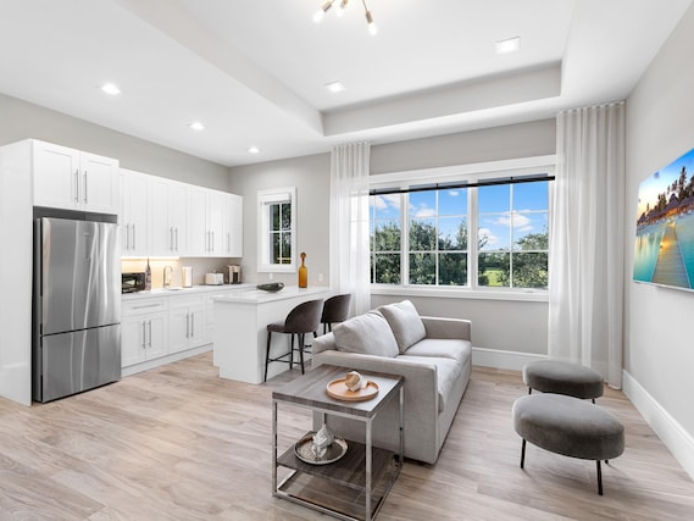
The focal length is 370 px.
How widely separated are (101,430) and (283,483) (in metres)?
1.64

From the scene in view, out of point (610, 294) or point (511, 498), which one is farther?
point (610, 294)

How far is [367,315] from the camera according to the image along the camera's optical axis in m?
3.10

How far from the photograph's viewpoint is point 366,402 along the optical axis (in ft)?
6.07

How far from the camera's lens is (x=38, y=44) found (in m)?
2.68

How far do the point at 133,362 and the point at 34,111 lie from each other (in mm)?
2745

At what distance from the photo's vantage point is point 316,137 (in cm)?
466

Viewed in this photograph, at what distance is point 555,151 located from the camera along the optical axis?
159 inches

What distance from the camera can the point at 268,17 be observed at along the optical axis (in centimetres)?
279

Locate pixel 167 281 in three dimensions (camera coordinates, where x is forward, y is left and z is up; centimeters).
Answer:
(510, 247, -28)

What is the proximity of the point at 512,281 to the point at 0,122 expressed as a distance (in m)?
5.46

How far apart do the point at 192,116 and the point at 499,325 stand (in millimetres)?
4190

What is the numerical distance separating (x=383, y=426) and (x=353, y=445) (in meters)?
0.24

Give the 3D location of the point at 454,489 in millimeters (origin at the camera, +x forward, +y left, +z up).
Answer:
(2074, -597, -1276)

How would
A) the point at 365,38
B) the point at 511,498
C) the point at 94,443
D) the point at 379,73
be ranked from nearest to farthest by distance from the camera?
the point at 511,498 < the point at 94,443 < the point at 365,38 < the point at 379,73

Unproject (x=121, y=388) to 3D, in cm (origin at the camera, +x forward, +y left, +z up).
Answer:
(367, 224, -127)

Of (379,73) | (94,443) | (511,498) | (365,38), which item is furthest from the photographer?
(379,73)

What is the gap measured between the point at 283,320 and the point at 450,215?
2.42 m

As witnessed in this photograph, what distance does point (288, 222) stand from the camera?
5.73 metres

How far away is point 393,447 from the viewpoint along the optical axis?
2.34 m

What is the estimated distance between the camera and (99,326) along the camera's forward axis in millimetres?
3677

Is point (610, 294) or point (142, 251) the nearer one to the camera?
point (610, 294)

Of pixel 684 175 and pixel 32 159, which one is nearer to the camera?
pixel 684 175
